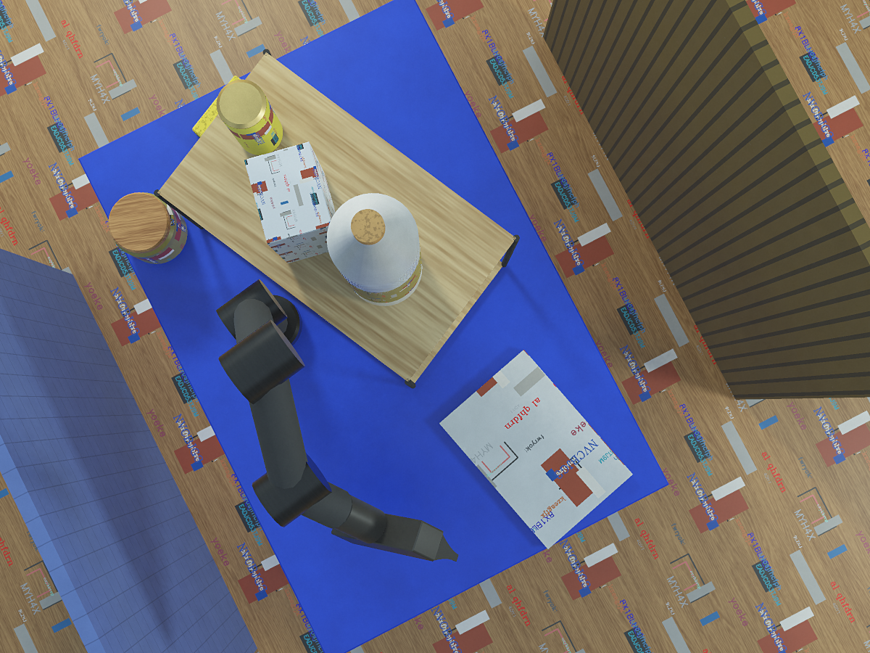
What's the spatial distance between the book located at x=536, y=449 and the bottle located at x=376, y=248 (m)?
0.59m
I want to know how far point x=316, y=451 is from the camera. I need it in m.
1.54m
Which object, point x=785, y=441 or the jar located at x=147, y=228, has more distance to the camera?
point x=785, y=441
So is point x=354, y=604 further from the camera than 0.8m, would you say?
yes
